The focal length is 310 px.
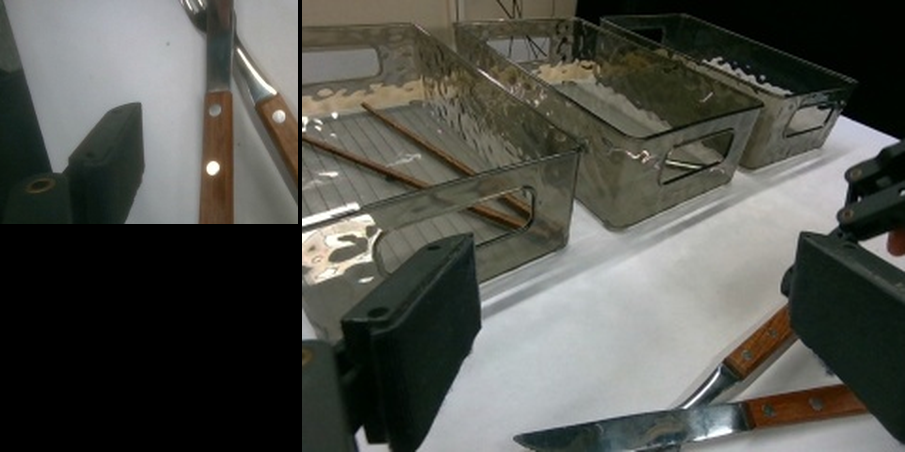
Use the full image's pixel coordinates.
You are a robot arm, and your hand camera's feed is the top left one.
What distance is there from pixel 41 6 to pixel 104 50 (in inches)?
2.06

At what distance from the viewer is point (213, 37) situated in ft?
0.514

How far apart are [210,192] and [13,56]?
38.71 inches

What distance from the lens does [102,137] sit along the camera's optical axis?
0.081m

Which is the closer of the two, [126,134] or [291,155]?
[126,134]

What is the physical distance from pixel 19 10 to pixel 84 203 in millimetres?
165

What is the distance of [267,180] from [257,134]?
22 millimetres

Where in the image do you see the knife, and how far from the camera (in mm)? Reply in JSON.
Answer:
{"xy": [217, 109], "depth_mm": 142}

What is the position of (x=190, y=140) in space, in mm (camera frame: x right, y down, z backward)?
(21, 14, -154)

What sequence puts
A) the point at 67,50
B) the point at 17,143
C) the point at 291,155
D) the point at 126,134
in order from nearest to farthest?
1. the point at 126,134
2. the point at 291,155
3. the point at 67,50
4. the point at 17,143

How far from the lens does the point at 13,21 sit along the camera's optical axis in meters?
0.199

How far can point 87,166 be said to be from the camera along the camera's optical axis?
0.230 ft

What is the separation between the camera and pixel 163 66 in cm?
16.8

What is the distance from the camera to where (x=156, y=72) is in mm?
168

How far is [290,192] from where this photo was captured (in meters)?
0.136

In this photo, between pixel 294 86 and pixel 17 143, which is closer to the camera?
pixel 294 86

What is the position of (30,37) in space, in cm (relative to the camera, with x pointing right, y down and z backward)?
(-6.8, -4.4, -19.3)

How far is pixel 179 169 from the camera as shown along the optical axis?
5.97 inches
